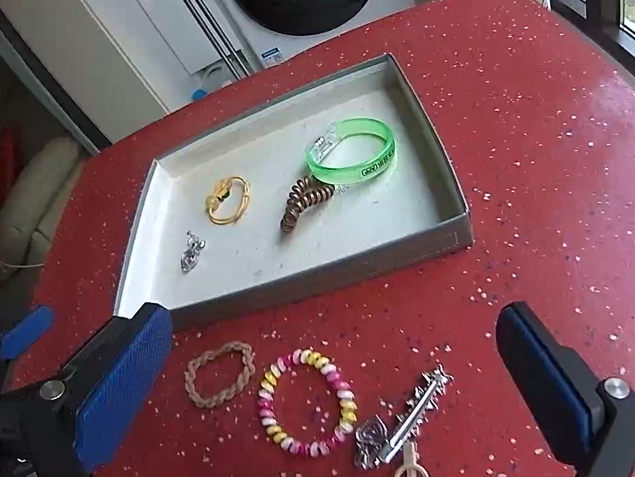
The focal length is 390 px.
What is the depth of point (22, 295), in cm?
99.8
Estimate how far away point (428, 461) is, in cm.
16.9
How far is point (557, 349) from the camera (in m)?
0.078
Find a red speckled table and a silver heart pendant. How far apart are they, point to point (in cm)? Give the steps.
Red speckled table: at (563, 208), depth ~ 22.8 cm
Silver heart pendant: at (190, 253), depth ~ 32.9 cm
Gap in the image plane ~ 28.7 cm
Depth gap = 32.9 - 22.8 = 10.1 cm
Total distance = sqrt(gap in the image plane**2 + depth gap**2) = sqrt(28.7**2 + 10.1**2) = 30.4 cm
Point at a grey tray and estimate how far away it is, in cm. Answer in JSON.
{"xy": [319, 277], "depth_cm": 24.2}
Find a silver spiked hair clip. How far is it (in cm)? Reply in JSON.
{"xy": [422, 403], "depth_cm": 18.6}
